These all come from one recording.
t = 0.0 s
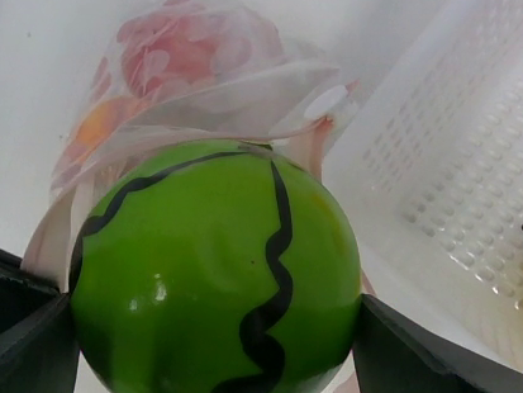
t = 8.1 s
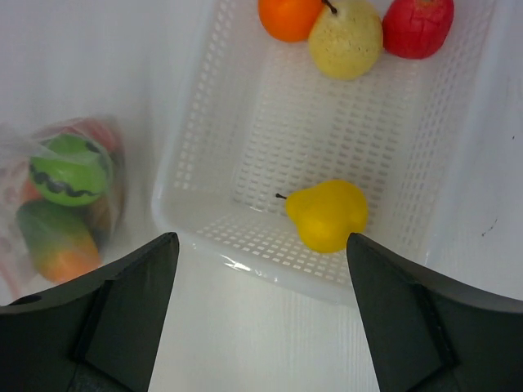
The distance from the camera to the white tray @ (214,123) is 36.4cm.
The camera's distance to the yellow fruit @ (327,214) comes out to 31.1cm.
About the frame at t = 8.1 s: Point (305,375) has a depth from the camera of 37.8cm.
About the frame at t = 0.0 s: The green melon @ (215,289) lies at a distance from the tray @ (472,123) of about 30.6cm.
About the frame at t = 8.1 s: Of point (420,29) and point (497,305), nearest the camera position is point (497,305).
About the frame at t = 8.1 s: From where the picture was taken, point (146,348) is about 11.0cm away.
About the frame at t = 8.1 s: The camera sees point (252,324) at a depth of 39.8cm.
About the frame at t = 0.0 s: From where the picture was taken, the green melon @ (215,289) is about 10.6cm away.
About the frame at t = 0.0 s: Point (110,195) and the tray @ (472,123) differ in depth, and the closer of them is point (110,195).
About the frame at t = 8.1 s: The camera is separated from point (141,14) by 45.7cm.
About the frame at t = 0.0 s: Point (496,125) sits 35.6cm from the camera.
